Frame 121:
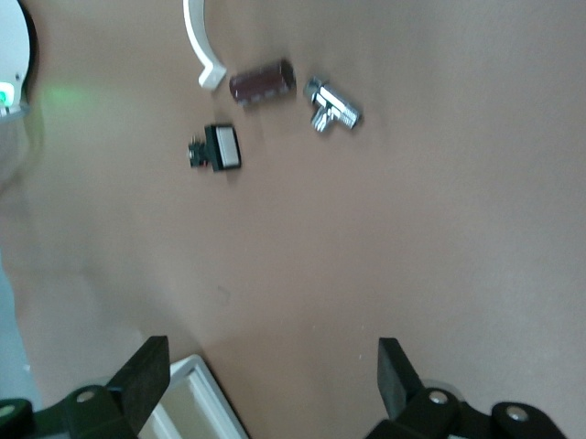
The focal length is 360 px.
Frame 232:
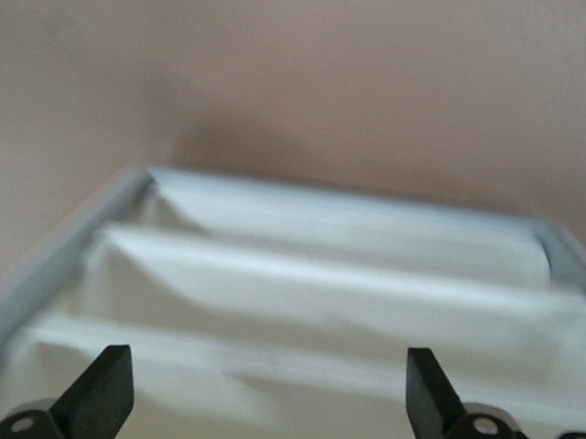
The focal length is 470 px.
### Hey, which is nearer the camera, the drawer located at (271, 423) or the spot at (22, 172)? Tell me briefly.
I'd say the drawer located at (271, 423).

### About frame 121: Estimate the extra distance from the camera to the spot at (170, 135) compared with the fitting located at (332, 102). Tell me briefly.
Roughly 0.108 meters farther from the camera.

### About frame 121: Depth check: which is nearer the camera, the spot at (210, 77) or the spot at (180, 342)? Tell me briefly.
Pretty sure it's the spot at (210, 77).

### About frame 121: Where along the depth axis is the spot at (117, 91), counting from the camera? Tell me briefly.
0.453 meters, roughly.

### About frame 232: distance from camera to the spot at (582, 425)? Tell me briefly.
Looks like 0.174 meters.

